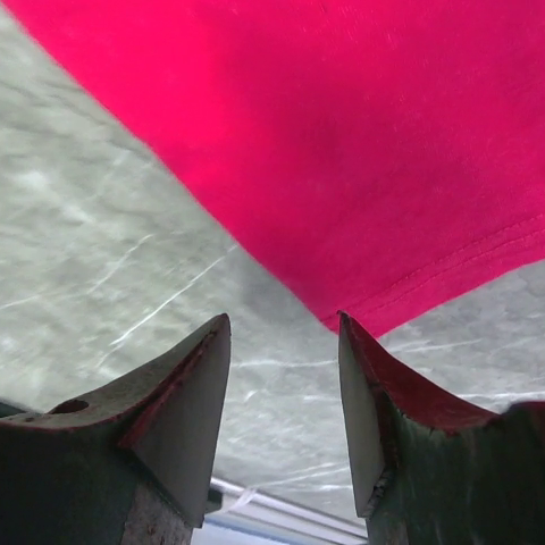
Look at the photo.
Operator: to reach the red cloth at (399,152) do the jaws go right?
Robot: Yes
